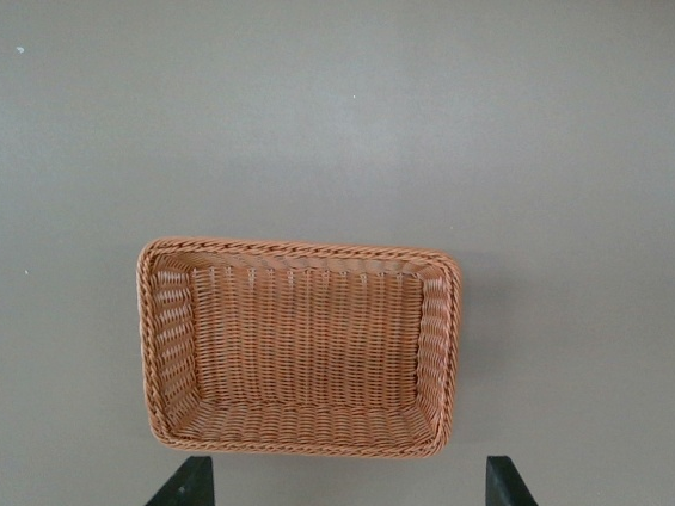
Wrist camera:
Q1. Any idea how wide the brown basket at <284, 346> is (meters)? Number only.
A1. 0.237

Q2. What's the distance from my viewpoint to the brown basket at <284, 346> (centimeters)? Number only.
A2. 56.2

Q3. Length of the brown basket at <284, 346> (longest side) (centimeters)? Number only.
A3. 34.0

